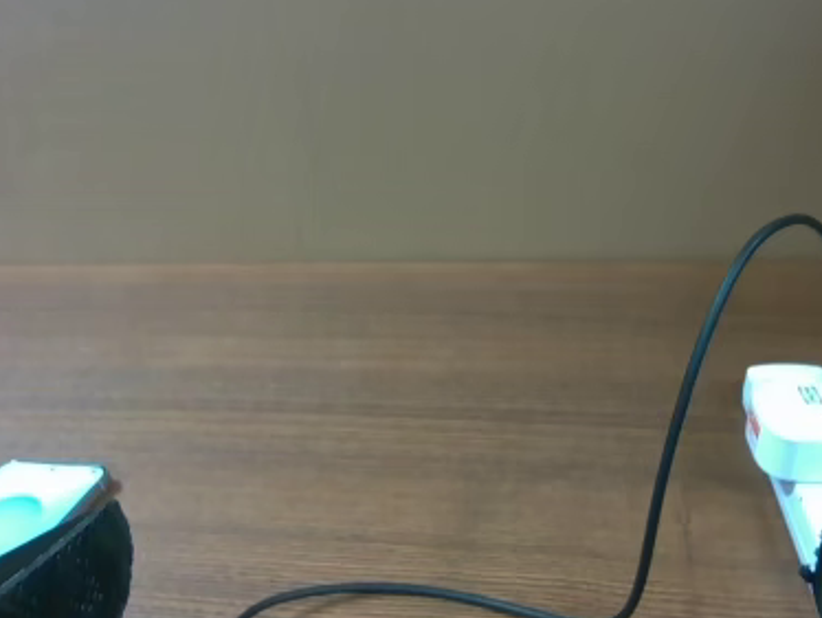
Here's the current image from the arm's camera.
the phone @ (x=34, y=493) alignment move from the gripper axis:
left 235 millimetres, then down 185 millimetres
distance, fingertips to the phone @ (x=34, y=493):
372 millimetres
